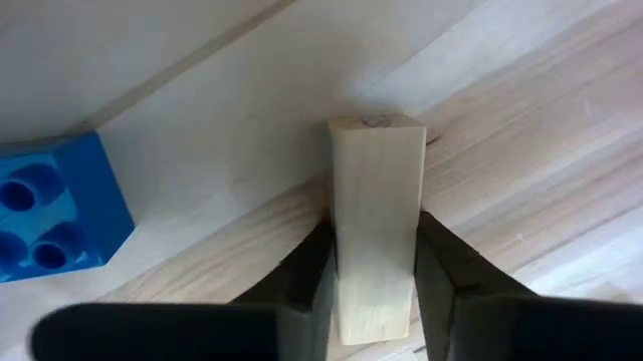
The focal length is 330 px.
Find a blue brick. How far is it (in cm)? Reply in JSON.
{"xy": [55, 205], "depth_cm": 7.9}
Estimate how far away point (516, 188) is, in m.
0.115
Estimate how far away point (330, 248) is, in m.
0.085
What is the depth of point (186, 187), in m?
0.099
